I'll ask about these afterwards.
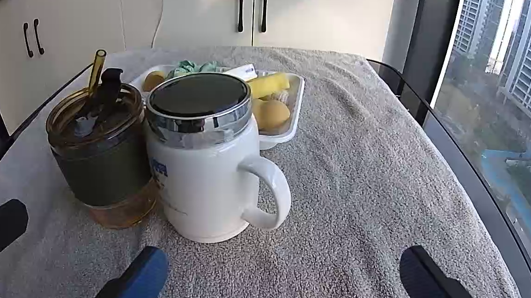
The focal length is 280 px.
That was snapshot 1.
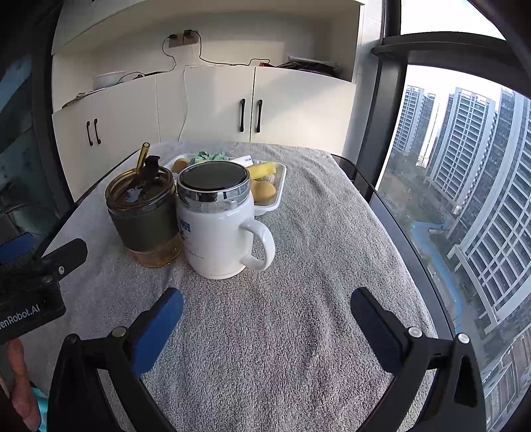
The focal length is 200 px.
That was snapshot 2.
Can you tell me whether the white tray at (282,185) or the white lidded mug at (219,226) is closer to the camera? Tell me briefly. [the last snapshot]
Going with the white lidded mug.
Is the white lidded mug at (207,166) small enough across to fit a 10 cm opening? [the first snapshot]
yes
